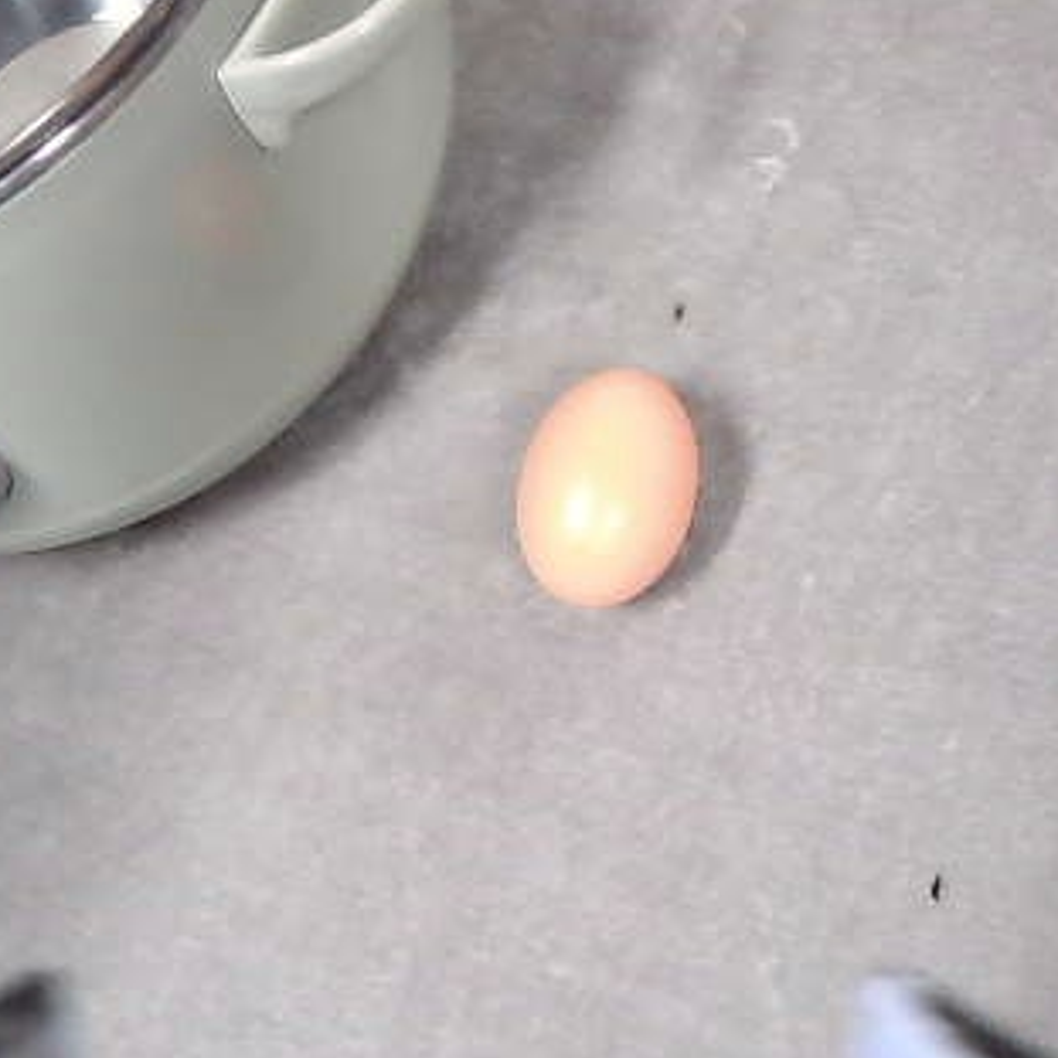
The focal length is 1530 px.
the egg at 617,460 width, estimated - 4.1 cm
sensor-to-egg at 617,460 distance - 35.9 cm
